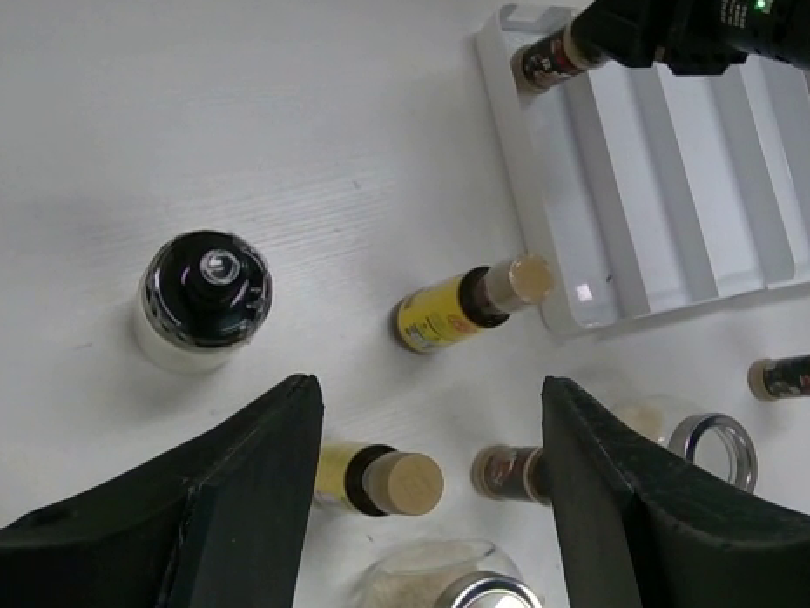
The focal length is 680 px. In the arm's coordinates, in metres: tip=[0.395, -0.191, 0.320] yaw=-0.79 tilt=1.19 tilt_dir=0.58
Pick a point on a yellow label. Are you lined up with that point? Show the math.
Yellow label: pixel (431, 321)
Where the gripper would land if lowered straight down: (228, 453)
Gap right in the picture ≈ 0.108 m
Gap up in the picture ≈ 0.080 m
Picture right, in the arm's axes = (cos(yaw), sin(yaw)) = (cos(-0.79), sin(-0.79)) = (0.704, -0.710)
Picture up, in the arm's axes = (-sin(yaw), cos(yaw)) = (0.710, 0.704)
Move = gap right × picture right + gap up × picture up = 0.108 × (0.704, -0.710) + 0.080 × (0.710, 0.704) = (0.133, -0.020) m
Target = tip + move = (0.395, -0.191) + (0.133, -0.020) = (0.528, -0.211) m
Distance to move = √(0.133² + (-0.020)²) = 0.134 m
Lined up (within 0.02 m)? 0.134 ≥ 0.02, so no
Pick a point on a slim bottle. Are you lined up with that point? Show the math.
Slim bottle: pixel (478, 300)
Where the gripper would land if lowered straight down: (228, 453)
Gap right in the picture ≈ 0.110 m
Gap up in the picture ≈ 0.080 m
Picture right, in the arm's axes = (cos(yaw), sin(yaw)) = (cos(-0.79), sin(-0.79)) = (0.704, -0.710)
Picture up, in the arm's axes = (-sin(yaw), cos(yaw)) = (0.710, 0.704)
Move = gap right × picture right + gap up × picture up = 0.110 × (0.704, -0.710) + 0.080 × (0.710, 0.704) = (0.134, -0.022) m
Target = tip + move = (0.395, -0.191) + (0.134, -0.022) = (0.529, -0.213) m
Distance to move = √(0.134² + (-0.022)²) = 0.136 m
Lined up (within 0.02 m)? 0.136 ≥ 0.02, so no
